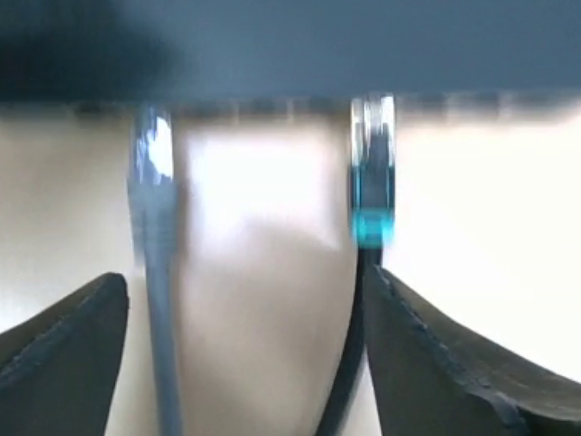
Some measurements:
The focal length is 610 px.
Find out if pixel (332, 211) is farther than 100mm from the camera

Yes.

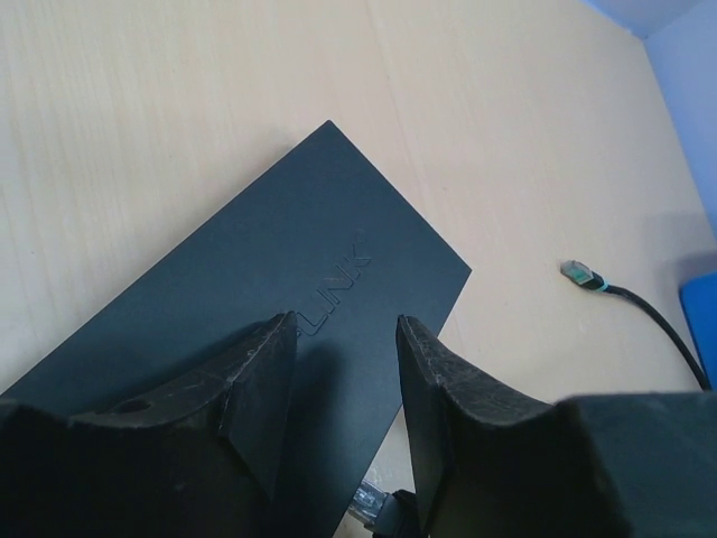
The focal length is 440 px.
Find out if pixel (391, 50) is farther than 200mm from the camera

Yes.

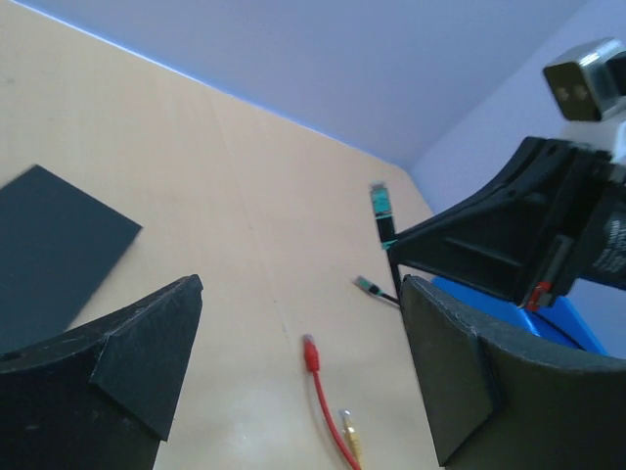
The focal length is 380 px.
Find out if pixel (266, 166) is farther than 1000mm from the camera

No.

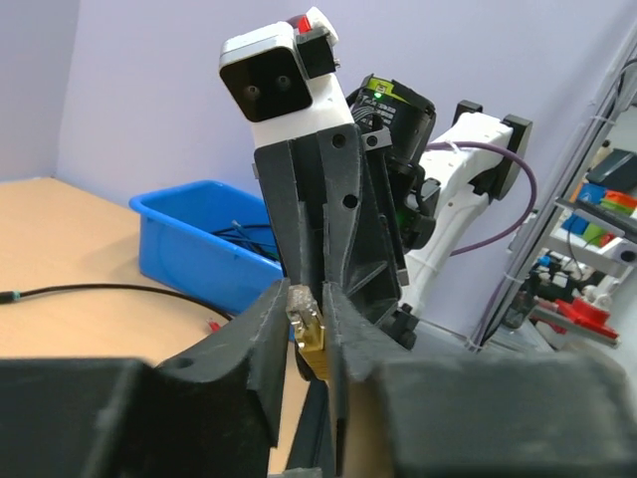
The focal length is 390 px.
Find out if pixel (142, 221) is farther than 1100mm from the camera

No.

